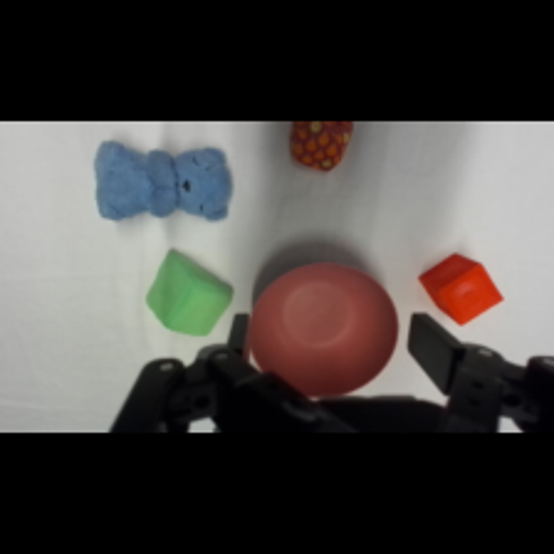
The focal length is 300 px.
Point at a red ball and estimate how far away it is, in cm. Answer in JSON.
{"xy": [322, 142], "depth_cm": 30.2}
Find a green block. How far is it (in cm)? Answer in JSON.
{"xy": [186, 293], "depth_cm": 35.6}
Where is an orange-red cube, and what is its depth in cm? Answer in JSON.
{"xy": [461, 288], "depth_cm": 34.6}
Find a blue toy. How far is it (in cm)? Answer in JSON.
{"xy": [164, 181], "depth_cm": 30.9}
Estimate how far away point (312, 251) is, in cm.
38.6
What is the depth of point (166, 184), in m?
0.309
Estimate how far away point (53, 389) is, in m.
0.450
